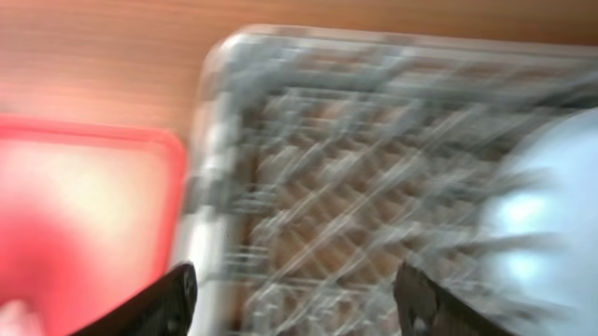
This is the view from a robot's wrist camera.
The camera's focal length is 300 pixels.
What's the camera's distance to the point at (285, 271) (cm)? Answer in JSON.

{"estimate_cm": 30.2}

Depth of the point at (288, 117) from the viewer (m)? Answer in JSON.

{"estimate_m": 0.336}

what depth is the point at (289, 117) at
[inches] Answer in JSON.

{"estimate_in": 13.2}

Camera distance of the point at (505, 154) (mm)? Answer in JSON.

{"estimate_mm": 309}

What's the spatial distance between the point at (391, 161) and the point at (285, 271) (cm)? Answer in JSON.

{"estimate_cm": 15.9}

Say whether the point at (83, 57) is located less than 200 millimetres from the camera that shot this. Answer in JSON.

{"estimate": false}

